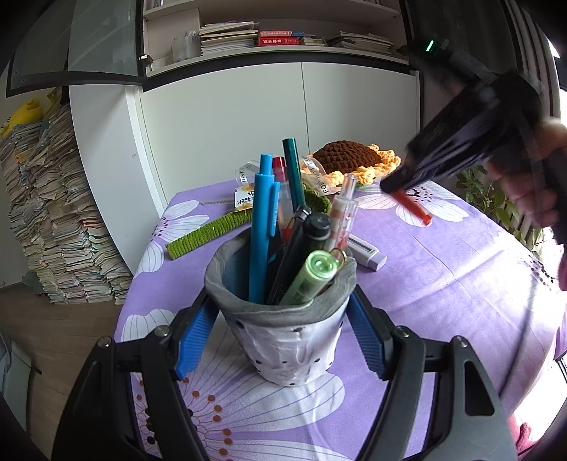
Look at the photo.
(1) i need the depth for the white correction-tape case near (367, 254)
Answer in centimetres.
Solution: Its depth is about 22.0 cm.
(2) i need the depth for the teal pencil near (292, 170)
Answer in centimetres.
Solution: Its depth is about 10.8 cm.
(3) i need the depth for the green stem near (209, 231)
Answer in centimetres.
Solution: Its depth is about 28.4 cm.
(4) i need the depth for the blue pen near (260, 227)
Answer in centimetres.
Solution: Its depth is about 10.0 cm.
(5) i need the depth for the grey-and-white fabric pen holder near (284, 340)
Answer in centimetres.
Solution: Its depth is about 8.1 cm.
